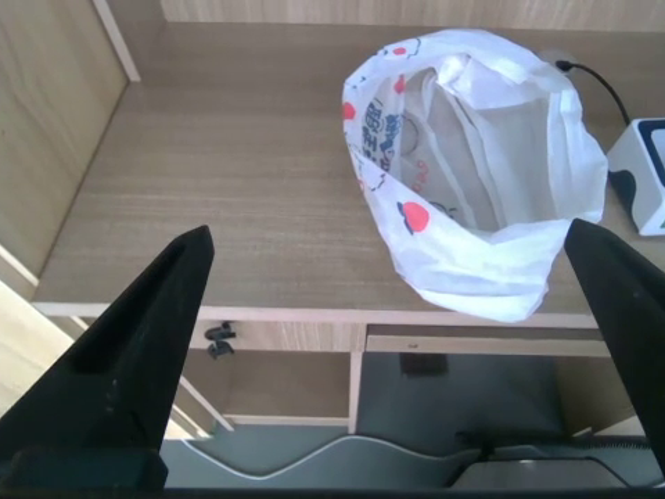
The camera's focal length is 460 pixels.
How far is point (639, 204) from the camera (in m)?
0.46
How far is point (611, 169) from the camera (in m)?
0.50
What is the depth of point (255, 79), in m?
0.60
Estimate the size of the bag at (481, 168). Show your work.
True size ≈ 29.2 cm
Edges: (424, 36), (539, 303)
Size in pixels = sqrt((539 - 424)^2 + (303 - 36)^2) = 291 px
